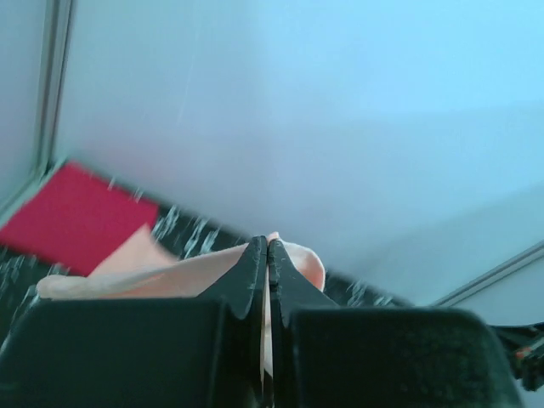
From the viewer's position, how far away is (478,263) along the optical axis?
3.084ft

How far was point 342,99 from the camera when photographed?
628mm

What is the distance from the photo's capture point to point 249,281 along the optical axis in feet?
0.31

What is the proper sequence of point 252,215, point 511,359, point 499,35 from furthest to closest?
point 252,215 → point 499,35 → point 511,359

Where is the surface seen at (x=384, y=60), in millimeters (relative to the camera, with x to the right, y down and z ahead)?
(196, -257, 578)

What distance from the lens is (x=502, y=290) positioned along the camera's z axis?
940 millimetres

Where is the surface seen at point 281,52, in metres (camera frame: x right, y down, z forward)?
(0.015, -0.270, 0.575)

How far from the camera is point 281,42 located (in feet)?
1.85

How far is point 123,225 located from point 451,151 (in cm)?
72.8

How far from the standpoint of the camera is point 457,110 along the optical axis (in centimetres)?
63.6

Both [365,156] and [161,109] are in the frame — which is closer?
[161,109]

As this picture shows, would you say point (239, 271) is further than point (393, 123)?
No

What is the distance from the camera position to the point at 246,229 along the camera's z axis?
87.8cm

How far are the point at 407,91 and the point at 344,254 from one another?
1.554ft

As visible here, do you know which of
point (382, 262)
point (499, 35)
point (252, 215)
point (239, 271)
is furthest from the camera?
point (382, 262)

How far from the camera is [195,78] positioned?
61.3 cm

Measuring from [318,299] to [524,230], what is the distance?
3.270 feet

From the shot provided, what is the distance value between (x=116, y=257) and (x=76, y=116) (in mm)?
301

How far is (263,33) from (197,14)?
0.365 feet

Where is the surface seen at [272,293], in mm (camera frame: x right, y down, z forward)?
(0, 23, 89)

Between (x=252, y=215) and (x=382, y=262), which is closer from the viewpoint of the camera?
(x=252, y=215)

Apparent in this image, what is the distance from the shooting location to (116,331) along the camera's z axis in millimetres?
33

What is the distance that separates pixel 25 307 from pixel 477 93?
88.6cm
